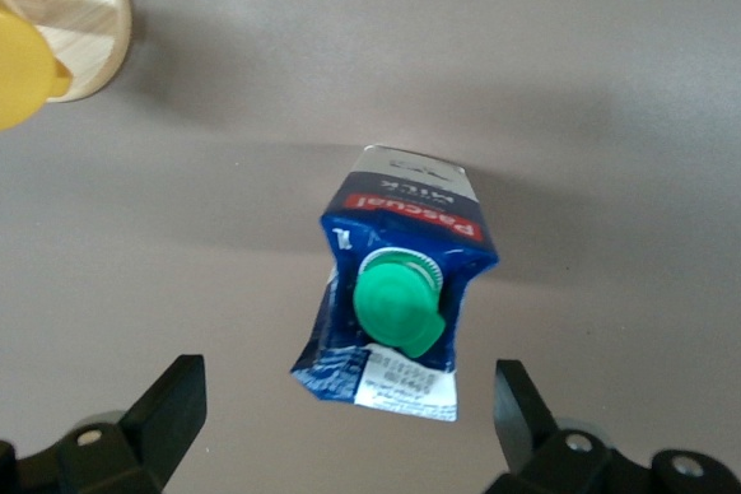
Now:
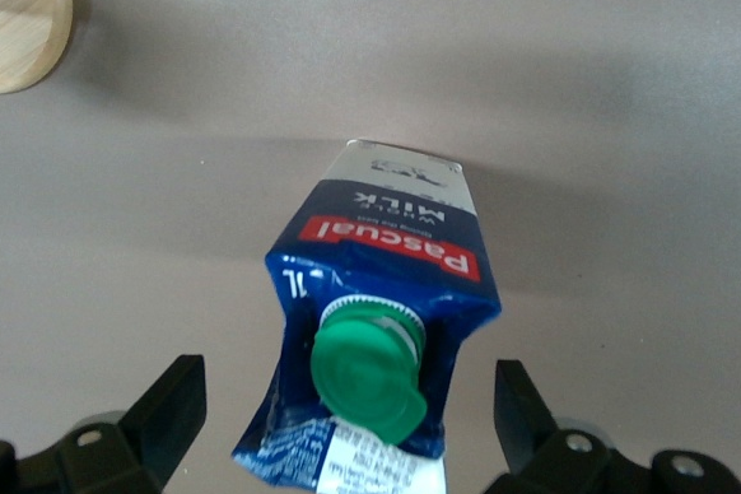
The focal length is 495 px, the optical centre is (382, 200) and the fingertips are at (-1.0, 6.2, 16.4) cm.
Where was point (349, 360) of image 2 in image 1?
[385, 293]
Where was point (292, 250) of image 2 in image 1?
[339, 214]
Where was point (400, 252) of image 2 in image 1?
[421, 219]
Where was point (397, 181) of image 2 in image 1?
[413, 175]
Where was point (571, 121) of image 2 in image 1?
[558, 132]
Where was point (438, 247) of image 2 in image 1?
[450, 218]
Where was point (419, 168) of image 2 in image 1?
[429, 167]
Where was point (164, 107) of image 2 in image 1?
[206, 115]
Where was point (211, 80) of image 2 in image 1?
[248, 93]
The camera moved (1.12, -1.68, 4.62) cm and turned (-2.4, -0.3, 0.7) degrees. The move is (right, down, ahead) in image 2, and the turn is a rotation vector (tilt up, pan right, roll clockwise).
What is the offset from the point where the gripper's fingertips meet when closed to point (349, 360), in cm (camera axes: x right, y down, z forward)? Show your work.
Match in image 1: (385, 293)
Lens distortion: small
Without the rotation = (385, 293) rotated by (2.4, 0.3, -0.7) degrees = (389, 272)
Parallax in y = 272 - 360 = -88 px
Pixels from centre = 272 - 200 = 72 px
Depth = (focal length * move down - pixels from centre * move ahead) / parallax = (495 * (-1.68) - 72 * 4.62) / (-88) = (-831.6 - 332.64) / (-88) = -1164.24 / (-88) = 13.2 cm
Right of the camera = (x - centre x) * depth / focal length = (349 - 382) * 13.2 / 495 = -0.9 cm
Down from the camera = (y - centre y) * depth / focal length = (360 - 200) * 13.2 / 495 = 4.3 cm
From the fingertips = (right, down, depth) - fingertips = (-0.9, 4.3, 13.2) - (-1.0, 6.2, 16.4) = (0.1, -1.9, -3.2) cm
Between the fingers? no
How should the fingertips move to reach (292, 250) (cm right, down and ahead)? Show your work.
Match in image 1: (339, 214)
Lens distortion: small
Without the rotation = (339, 214) rotated by (2.4, 0.3, -0.7) degrees = (342, 194)
Parallax in y = 194 - 250 = -56 px
Pixels from centre = 194 - 200 = -6 px
Depth = (focal length * move down - pixels from centre * move ahead) / parallax = (495 * (-1.68) - (-6) * 4.62) / (-56) = (-831.6 - (-27.72)) / (-56) = -803.88 / (-56) = 14.4 cm
Right of the camera = (x - centre x) * depth / focal length = (292 - 382) * 14.4 / 495 = -2.6 cm
Down from the camera = (y - centre y) * depth / focal length = (250 - 200) * 14.4 / 495 = 1.5 cm
From the fingertips = (right, down, depth) - fingertips = (-2.6, 1.5, 14.4) - (-1.0, 6.2, 16.4) = (-1.6, -4.7, -2.0) cm
Between the fingers? no
